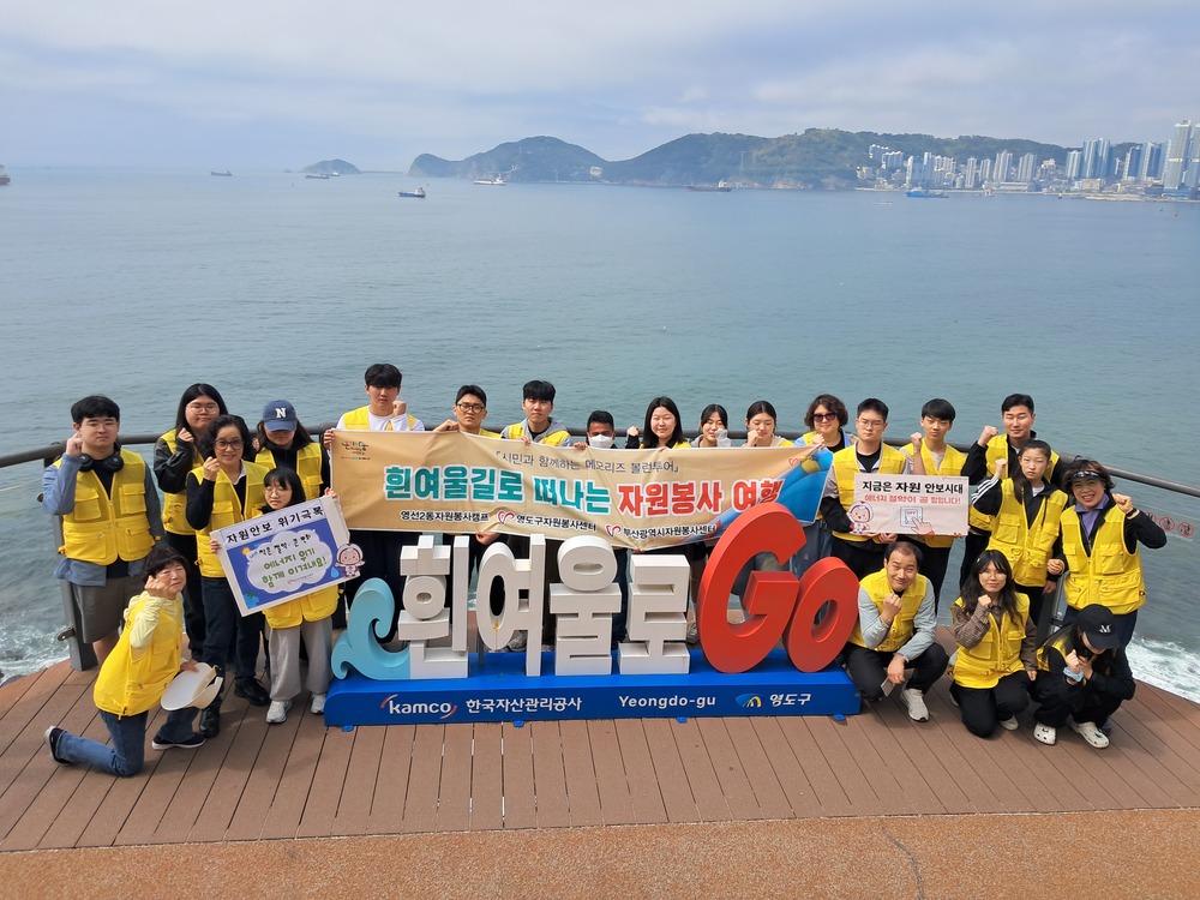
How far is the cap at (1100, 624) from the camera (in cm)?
495.0
